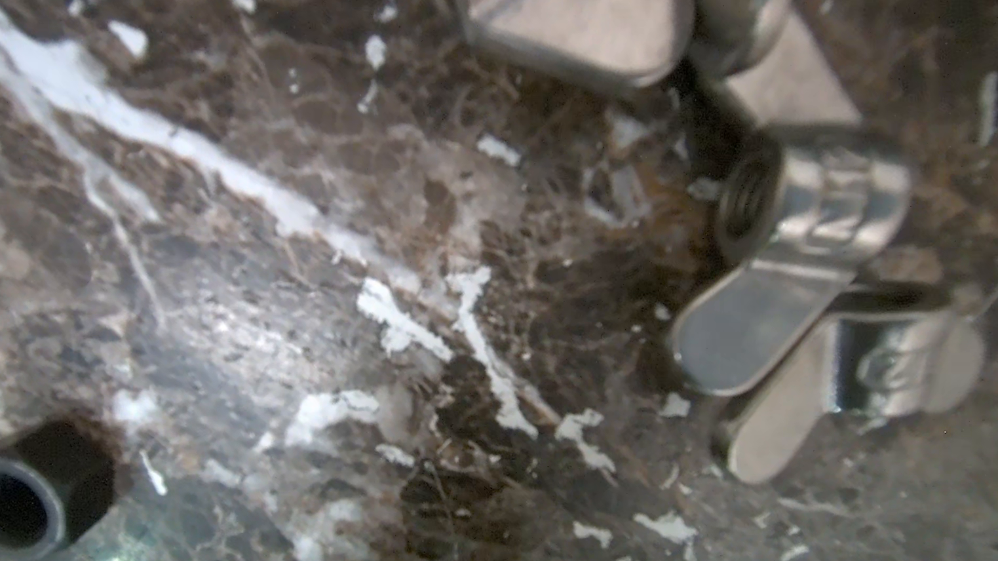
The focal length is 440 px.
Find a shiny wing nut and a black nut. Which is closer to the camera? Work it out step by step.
Shiny wing nut: at (816, 196), depth ≈ 6.0 cm
Black nut: at (30, 491), depth ≈ 8.3 cm
Comparison: 6.0 < 8.3
Answer: shiny wing nut
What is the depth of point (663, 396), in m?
0.09
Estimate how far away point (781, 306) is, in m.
0.07
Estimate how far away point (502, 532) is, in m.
0.09
